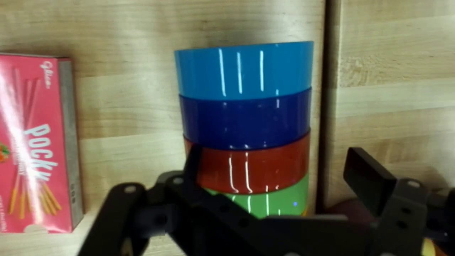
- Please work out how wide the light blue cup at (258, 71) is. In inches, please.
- The light blue cup at (258, 71) has a width of 1.1in.
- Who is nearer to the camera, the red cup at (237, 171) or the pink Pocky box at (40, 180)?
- From the camera's viewpoint, the closer of the red cup at (237, 171) and the pink Pocky box at (40, 180) is the red cup.
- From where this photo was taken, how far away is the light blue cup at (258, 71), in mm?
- Measured from the camera, the light blue cup at (258, 71) is 132mm away.
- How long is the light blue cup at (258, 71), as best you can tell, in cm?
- Lengthwise, the light blue cup at (258, 71) comes in at around 7.8cm.
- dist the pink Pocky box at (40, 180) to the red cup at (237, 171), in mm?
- A string stretched from the pink Pocky box at (40, 180) to the red cup at (237, 171) would measure 168mm.
